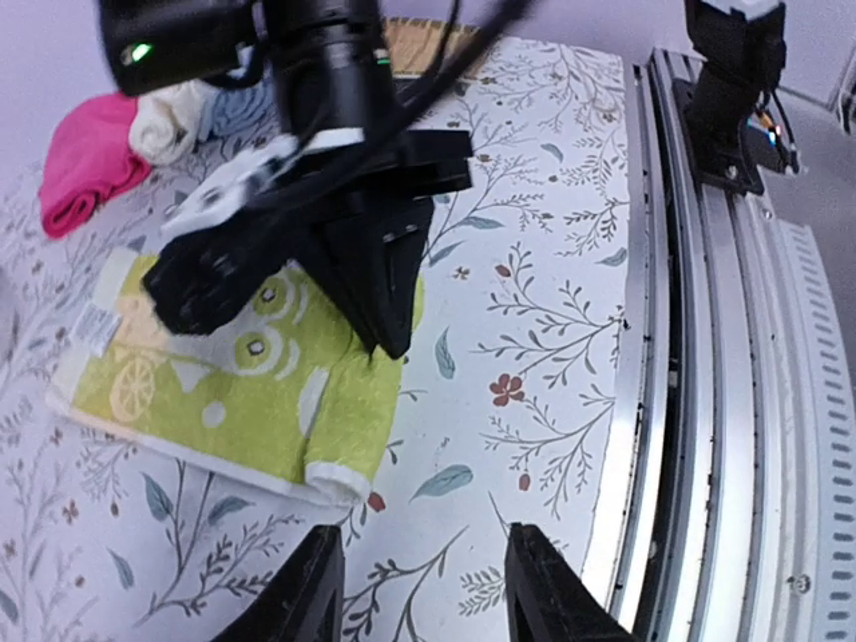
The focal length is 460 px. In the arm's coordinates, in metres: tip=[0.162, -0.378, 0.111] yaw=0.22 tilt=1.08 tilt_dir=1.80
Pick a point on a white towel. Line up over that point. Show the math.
White towel: pixel (165, 130)
Where the gripper would land: (433, 573)
Gap right in the picture ≈ -0.238 m
Gap up in the picture ≈ 0.327 m
Picture right, in the arm's axes = (cos(yaw), sin(yaw)) = (cos(0.22), sin(0.22)) = (0.976, 0.218)
Picture up, in the arm's axes = (-sin(yaw), cos(yaw)) = (-0.218, 0.976)
Move = gap right · picture right + gap up · picture up = -0.238 · (0.976, 0.218) + 0.327 · (-0.218, 0.976) = (-0.304, 0.267) m
Target = tip + move = (0.162, -0.378) + (-0.304, 0.267) = (-0.142, -0.111) m
Distance to move = √((-0.304)² + 0.267²) = 0.405 m
Lined up before the move (within 0.02 m)? 0.405 ≥ 0.02, so no
